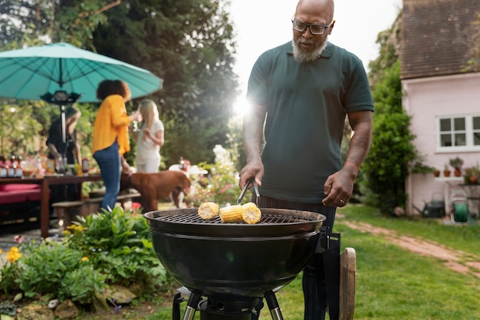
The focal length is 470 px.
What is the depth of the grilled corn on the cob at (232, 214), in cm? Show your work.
Opposite edges: (219, 214), (242, 214)
Physical size ≈ 9.4 cm
Apparent size = 242 - 219 = 23 px
Distance = focal length * physical size / apparent size = 470 * 9.4 / 23 = 192.1 cm
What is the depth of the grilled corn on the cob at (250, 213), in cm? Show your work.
Opposite edges: (250, 202), (250, 224)
Physical size ≈ 8.8 cm
Apparent size = 224 - 202 = 22 px
Distance = focal length * physical size / apparent size = 470 * 8.8 / 22 = 188.0 cm
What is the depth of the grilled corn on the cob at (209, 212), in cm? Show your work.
Opposite edges: (197, 211), (219, 211)
Physical size ≈ 9.3 cm
Apparent size = 219 - 197 = 22 px
Distance = focal length * physical size / apparent size = 470 * 9.3 / 22 = 198.7 cm
